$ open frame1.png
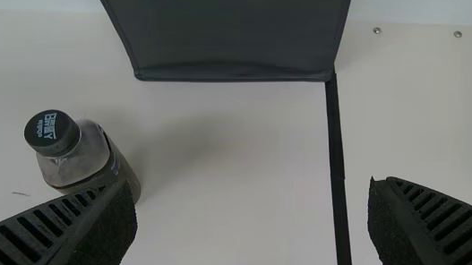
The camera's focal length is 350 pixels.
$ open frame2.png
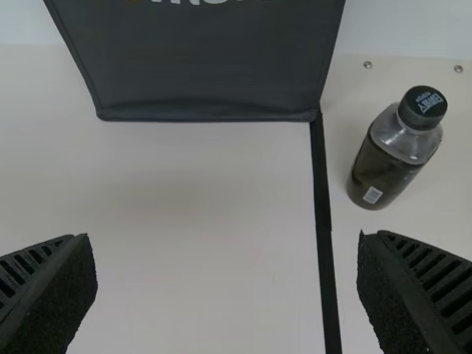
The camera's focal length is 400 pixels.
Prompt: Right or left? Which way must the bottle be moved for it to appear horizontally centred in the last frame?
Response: left

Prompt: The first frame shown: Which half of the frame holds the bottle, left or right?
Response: left

